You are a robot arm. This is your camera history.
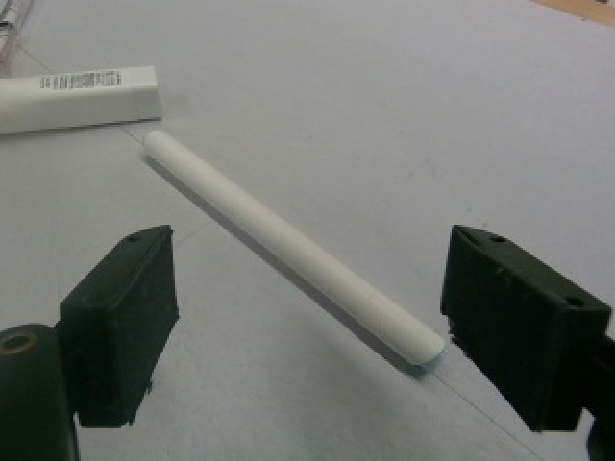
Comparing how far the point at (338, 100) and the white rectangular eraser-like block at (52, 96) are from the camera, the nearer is the white rectangular eraser-like block at (52, 96).
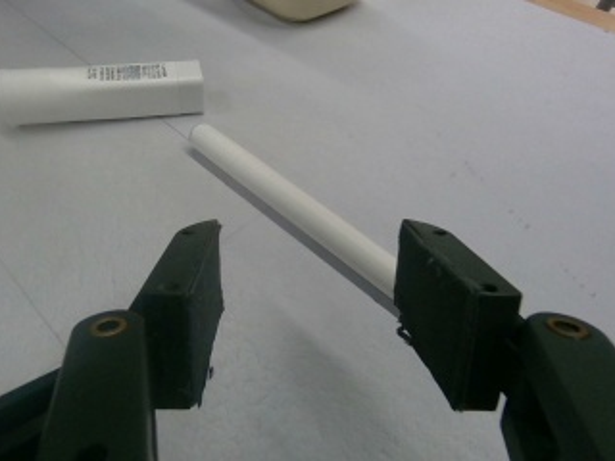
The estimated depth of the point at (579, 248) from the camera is 7.1 in.
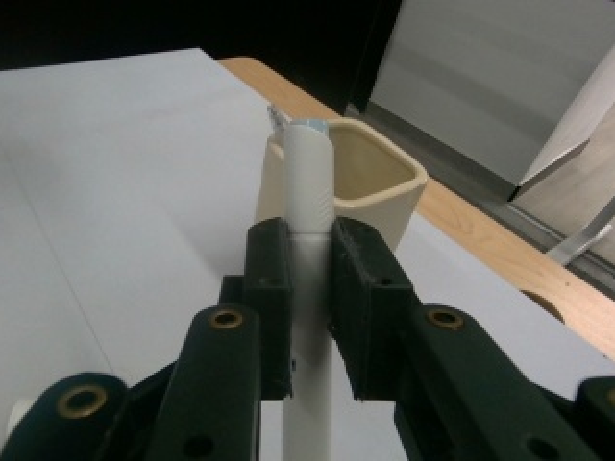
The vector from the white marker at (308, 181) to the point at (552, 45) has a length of 63.6 in.
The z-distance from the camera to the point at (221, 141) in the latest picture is 17.3 in.
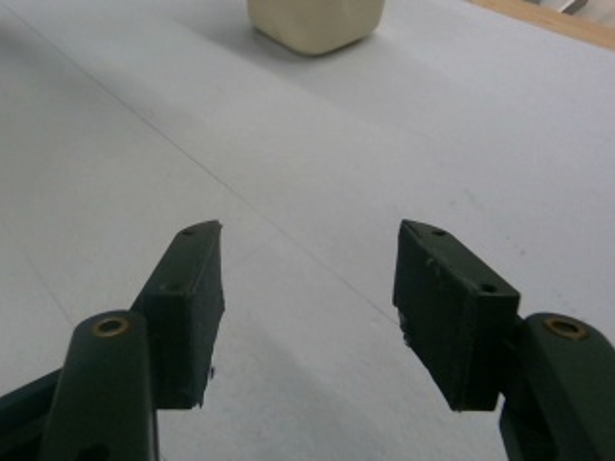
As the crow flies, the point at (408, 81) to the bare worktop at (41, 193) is 9.0 in.
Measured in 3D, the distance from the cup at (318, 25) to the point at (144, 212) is 6.6 in.
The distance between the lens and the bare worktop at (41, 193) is 7.7 in.
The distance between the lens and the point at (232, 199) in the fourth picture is 7.9 in.
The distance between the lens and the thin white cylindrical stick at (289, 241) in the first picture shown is 6.0 in.
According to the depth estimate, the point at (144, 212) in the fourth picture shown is 7.6 in from the camera.
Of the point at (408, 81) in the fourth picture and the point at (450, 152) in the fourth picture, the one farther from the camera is the point at (408, 81) in the fourth picture.
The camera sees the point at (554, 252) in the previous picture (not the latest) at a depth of 56.2 in.
